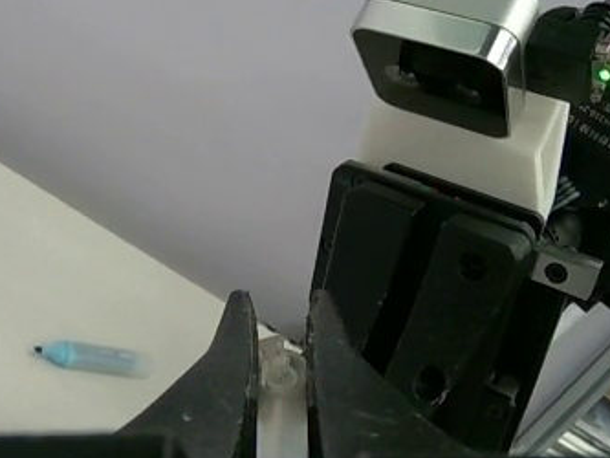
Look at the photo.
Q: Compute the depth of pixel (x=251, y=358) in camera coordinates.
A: Around 4.2in.
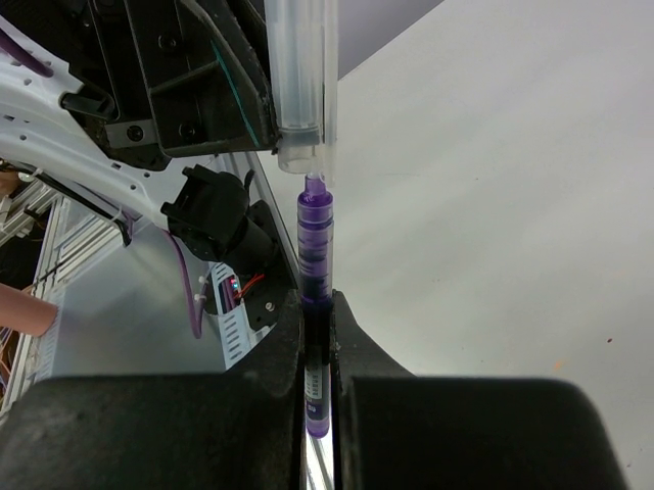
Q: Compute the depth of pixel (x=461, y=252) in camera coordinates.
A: Around 15.4in.
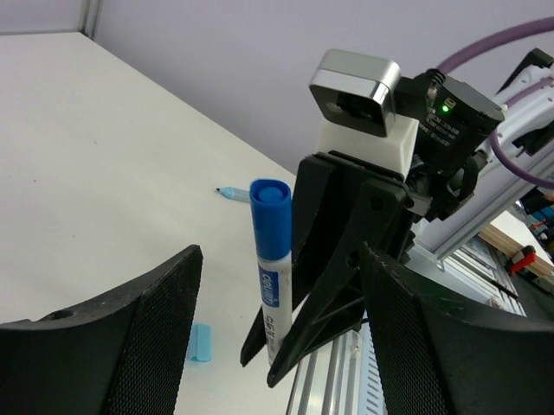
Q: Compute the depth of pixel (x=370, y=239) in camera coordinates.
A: Around 7.2in.
